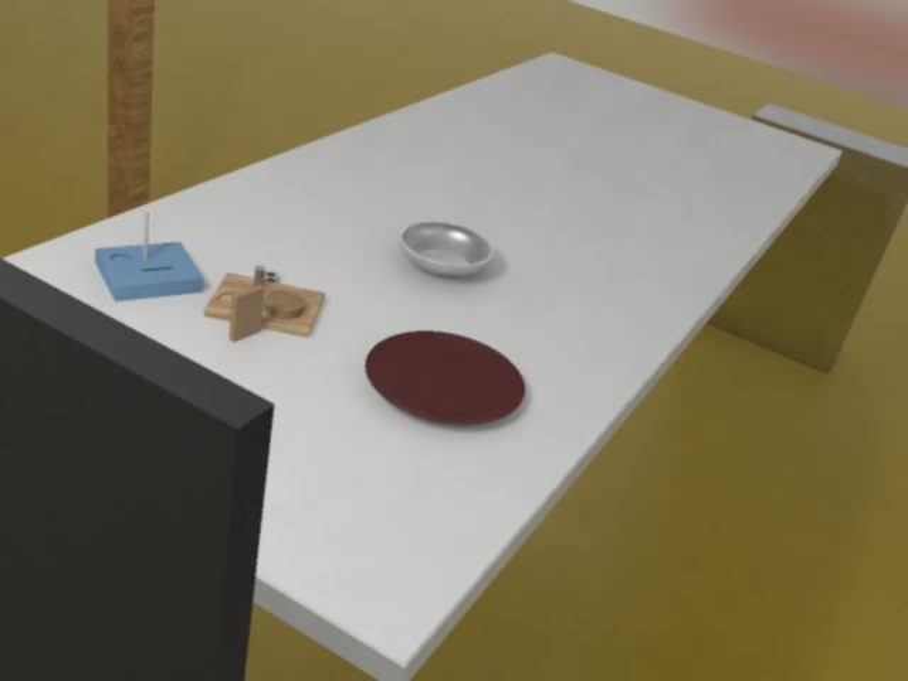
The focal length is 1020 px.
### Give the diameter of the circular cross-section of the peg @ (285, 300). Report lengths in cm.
4.1 centimetres

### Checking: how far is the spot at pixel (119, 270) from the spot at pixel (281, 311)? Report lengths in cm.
17.0 centimetres

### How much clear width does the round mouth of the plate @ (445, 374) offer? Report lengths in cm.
15.5 centimetres

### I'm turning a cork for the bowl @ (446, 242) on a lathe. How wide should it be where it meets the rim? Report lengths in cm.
10.4 centimetres

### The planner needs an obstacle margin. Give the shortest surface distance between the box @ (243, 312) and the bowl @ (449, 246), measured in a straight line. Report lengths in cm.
21.6 centimetres

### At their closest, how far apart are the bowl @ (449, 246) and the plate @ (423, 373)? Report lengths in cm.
11.2 centimetres

